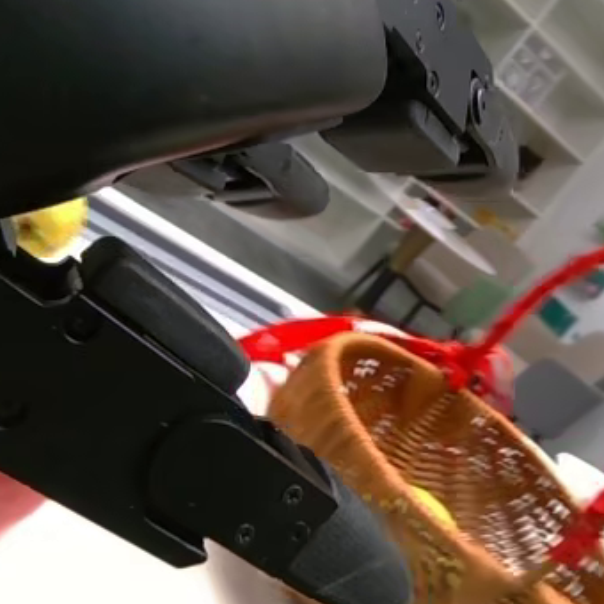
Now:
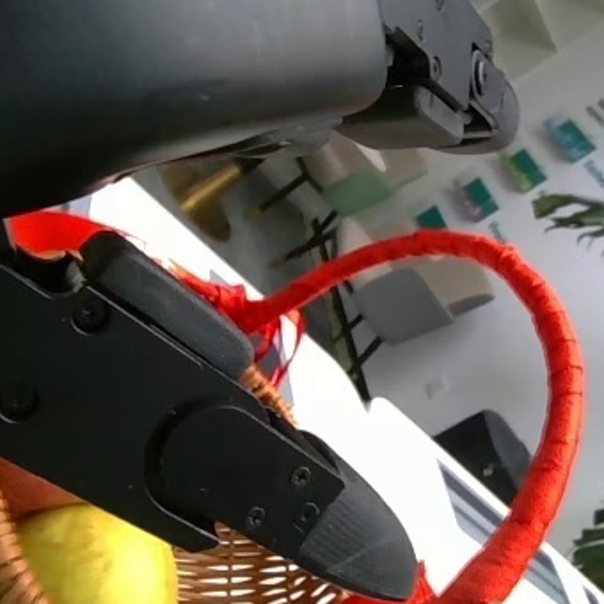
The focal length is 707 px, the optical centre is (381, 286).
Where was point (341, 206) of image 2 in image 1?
[463, 321]
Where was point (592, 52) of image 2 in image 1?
out of view
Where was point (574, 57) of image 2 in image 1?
out of view
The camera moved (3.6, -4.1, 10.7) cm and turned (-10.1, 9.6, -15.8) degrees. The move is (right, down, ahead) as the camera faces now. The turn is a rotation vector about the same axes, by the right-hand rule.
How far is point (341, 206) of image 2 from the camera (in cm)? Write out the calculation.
In image 1: (463, 321)
Lens distortion: small
Corrected for the turn = (463, 321) rotated by (10.1, -9.6, 15.8) degrees = (350, 202)
Shift in x = 350 - 341 = 9 px, too small to triangulate
Estimated depth ≈ 326.4 cm
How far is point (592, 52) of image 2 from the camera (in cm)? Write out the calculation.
In image 1: out of view, so can't triangulate
Estimated depth ≈ 385.7 cm
